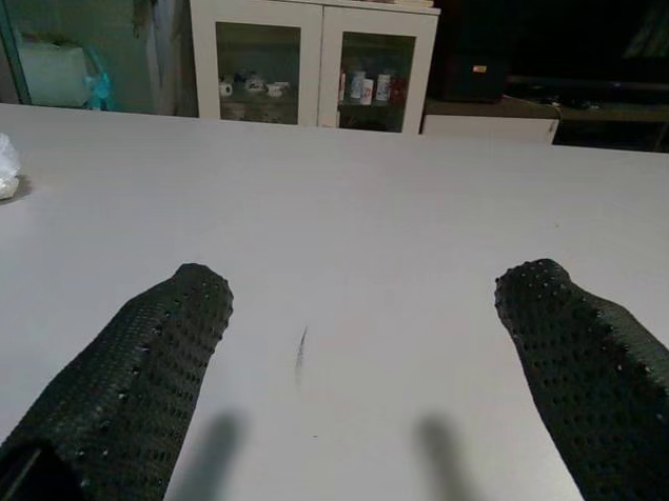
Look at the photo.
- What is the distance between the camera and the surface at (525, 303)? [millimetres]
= 95
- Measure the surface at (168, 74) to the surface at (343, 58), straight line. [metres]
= 0.52
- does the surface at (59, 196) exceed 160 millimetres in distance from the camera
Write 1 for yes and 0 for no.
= 1
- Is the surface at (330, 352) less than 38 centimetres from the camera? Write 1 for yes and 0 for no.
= 1
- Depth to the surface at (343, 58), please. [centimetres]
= 108
